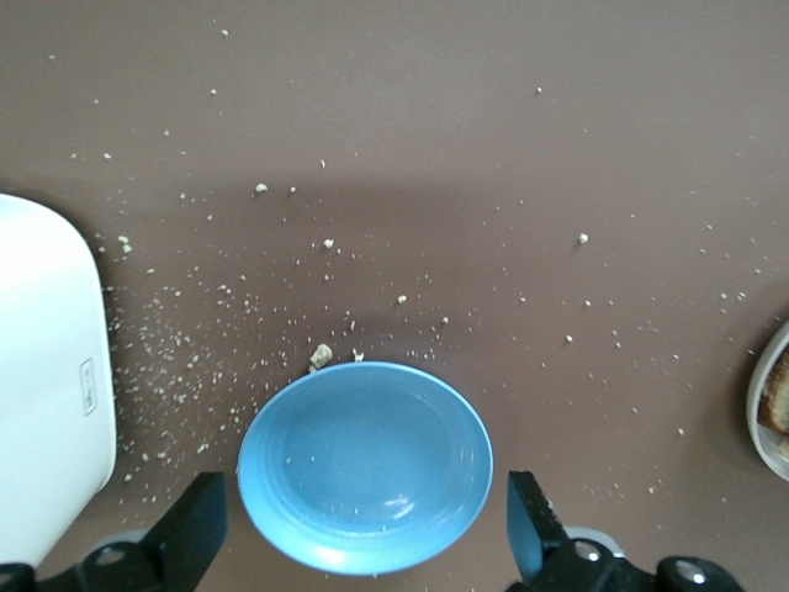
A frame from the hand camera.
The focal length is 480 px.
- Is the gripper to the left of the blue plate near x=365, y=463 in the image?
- Nope
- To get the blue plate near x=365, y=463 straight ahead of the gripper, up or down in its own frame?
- Down
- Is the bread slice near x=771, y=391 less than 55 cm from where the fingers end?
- Yep
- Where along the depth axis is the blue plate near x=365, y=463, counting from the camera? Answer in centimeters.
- 39.0 cm
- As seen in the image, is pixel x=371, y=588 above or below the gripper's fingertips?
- Below
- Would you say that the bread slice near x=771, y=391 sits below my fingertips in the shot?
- Nope
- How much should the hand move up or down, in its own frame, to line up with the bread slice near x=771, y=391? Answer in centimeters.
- Down by 2.8 cm
